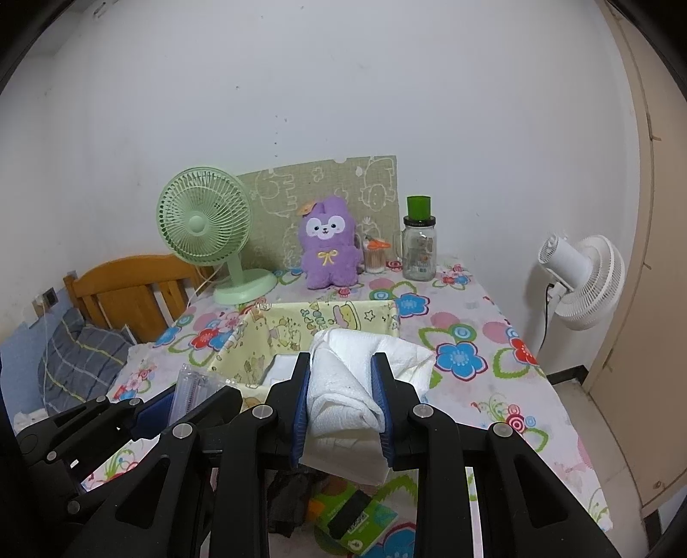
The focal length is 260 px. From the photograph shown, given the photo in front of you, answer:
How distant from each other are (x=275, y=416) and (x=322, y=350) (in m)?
0.05

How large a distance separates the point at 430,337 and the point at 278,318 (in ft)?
0.78

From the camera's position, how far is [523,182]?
1.882 feet

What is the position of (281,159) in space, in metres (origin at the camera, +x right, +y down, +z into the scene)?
(-0.152, -0.343, 0.598)

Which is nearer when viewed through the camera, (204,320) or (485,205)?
(204,320)

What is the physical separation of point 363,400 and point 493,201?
28.79 inches

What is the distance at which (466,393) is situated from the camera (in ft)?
0.96

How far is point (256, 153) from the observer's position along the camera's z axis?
589mm

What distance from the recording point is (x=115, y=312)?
0.81m

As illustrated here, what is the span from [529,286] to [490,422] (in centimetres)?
67.8

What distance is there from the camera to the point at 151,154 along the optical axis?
0.57 m

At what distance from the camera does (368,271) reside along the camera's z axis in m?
0.65

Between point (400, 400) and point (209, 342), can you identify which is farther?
point (209, 342)

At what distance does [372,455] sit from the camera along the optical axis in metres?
0.10

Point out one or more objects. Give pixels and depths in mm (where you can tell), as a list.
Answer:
- folded white towel [344,386]: 90 mm
- white fan [579,279]
- basket [258,339]: 347 mm

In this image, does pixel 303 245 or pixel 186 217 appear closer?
pixel 186 217

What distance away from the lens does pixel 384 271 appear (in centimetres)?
64.6

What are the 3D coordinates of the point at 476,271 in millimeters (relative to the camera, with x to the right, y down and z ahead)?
(399, -66, 711)
